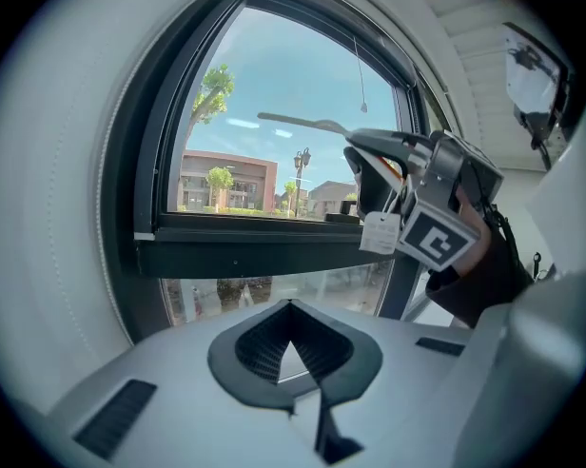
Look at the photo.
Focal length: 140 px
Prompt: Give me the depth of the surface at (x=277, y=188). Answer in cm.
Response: 32.5

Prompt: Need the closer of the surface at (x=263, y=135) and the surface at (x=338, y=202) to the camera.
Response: surface at (x=263, y=135)

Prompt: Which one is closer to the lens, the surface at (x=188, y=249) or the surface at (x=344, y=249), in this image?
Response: surface at (x=188, y=249)

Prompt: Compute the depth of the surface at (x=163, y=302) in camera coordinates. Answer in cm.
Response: 23.8

